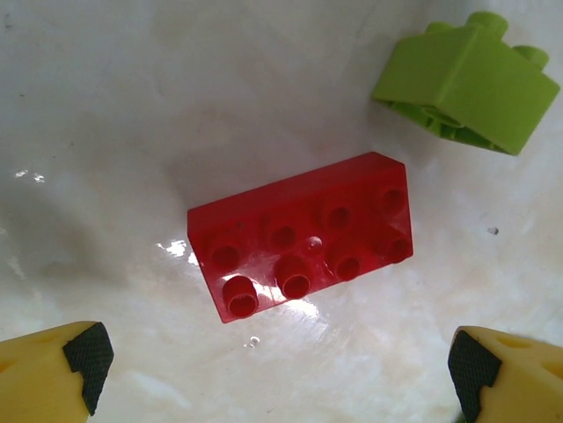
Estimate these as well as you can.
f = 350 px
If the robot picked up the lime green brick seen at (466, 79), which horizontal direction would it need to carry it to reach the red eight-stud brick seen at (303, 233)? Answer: Left
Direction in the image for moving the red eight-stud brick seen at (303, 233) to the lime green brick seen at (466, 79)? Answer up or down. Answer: Up
